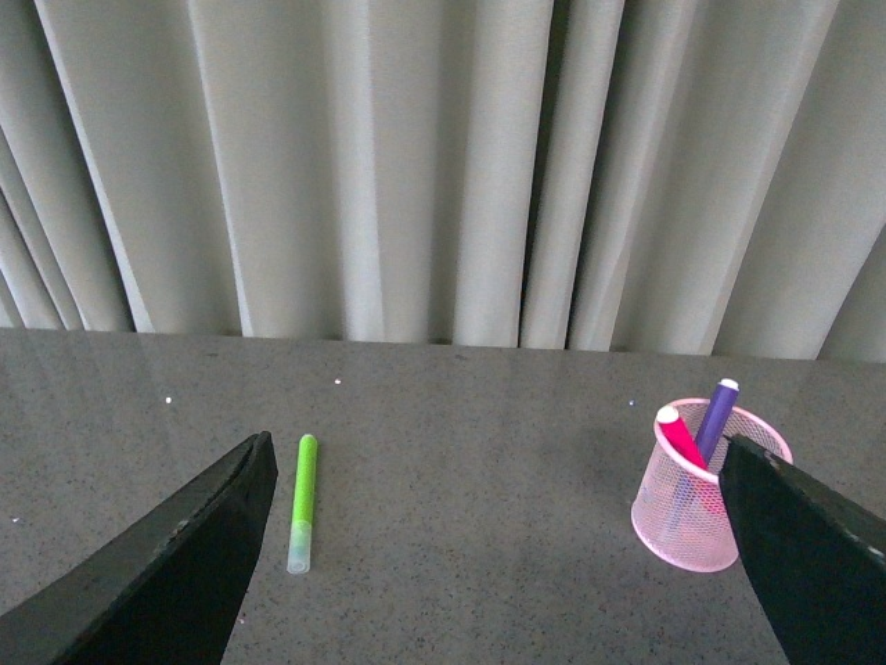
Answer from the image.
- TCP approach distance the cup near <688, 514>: 0.193 m
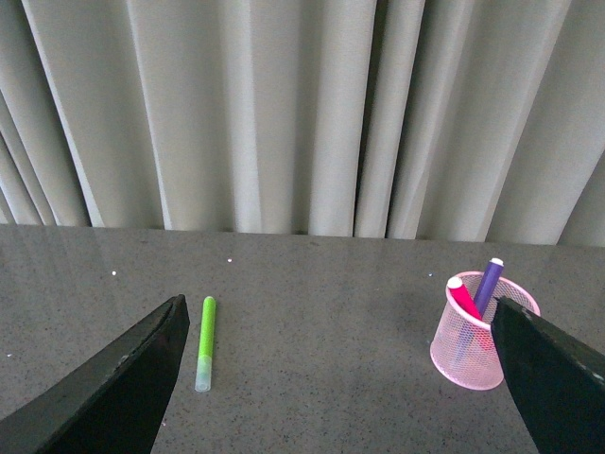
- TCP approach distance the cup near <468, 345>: 0.194 m
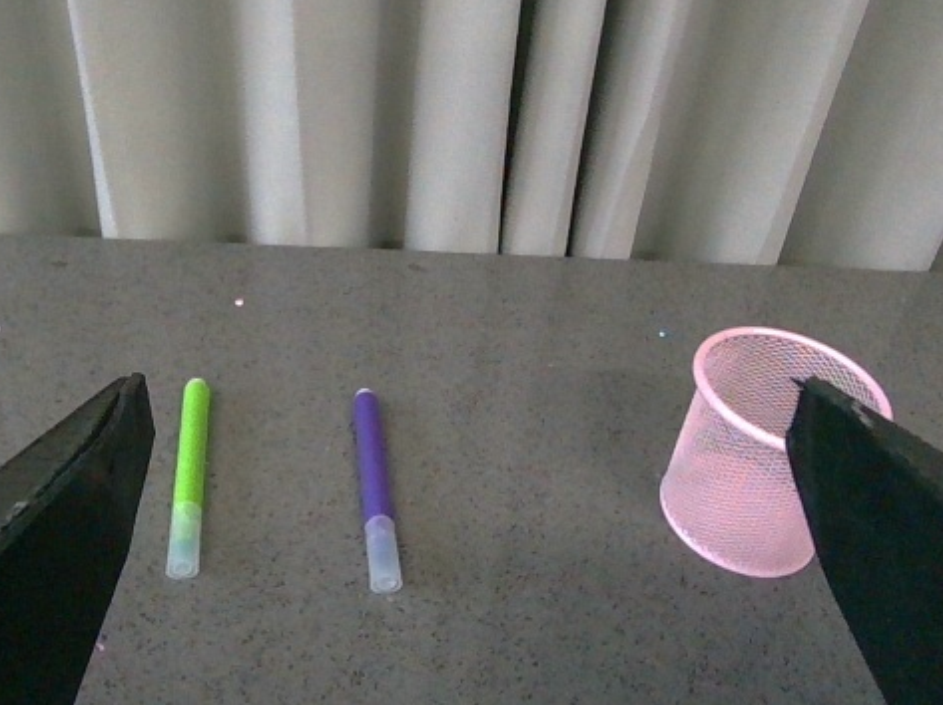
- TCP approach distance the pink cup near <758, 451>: 0.189 m
